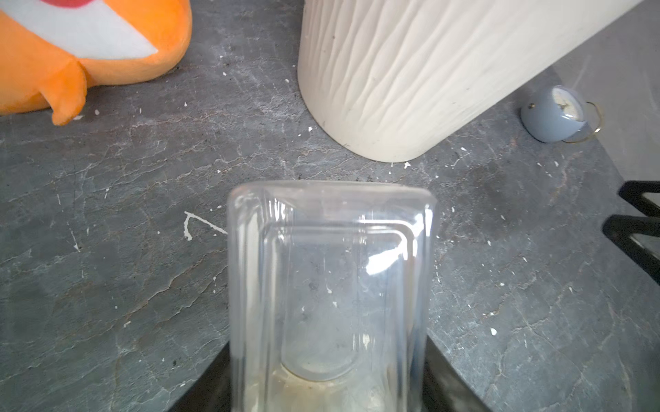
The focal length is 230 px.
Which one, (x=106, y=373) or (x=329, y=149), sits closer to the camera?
(x=106, y=373)

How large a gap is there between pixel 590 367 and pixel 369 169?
0.35 m

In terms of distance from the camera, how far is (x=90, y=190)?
193mm

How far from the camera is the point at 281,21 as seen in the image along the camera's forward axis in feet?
1.06

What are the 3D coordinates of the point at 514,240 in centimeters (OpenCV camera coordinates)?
(25.1, 5.9, 31.5)

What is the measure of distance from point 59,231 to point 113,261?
45mm

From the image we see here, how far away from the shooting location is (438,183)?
0.31m

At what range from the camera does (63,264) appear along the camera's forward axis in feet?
0.57

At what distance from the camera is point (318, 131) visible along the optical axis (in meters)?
0.28

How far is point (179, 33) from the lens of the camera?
19.6 centimetres

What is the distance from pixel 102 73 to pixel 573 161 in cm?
67.7

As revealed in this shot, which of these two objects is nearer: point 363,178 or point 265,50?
point 363,178

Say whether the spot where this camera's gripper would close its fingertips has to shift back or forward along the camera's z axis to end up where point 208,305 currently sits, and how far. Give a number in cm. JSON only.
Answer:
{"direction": "forward", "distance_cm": 9.6}

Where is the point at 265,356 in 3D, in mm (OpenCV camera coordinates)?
(-19, 45, 68)

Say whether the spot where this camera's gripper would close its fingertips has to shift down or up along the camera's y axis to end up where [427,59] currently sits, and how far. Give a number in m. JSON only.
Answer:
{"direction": "up", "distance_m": 0.138}

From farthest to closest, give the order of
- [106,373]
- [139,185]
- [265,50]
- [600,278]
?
1. [600,278]
2. [265,50]
3. [139,185]
4. [106,373]

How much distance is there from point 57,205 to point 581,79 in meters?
0.91

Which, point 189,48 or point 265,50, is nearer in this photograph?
point 189,48

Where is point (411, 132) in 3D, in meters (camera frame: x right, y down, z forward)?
(0.080, -0.057, 0.228)

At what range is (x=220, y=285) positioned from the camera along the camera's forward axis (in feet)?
0.65

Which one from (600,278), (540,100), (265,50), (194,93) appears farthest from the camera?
(540,100)

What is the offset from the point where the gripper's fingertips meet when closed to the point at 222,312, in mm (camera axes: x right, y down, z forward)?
(-88, 41, 97)

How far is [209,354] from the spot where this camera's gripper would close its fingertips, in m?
0.14

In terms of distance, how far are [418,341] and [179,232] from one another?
20.5 cm

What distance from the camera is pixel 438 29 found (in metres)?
0.14

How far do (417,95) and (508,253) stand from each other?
9.83 inches

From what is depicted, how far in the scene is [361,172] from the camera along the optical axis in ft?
0.91
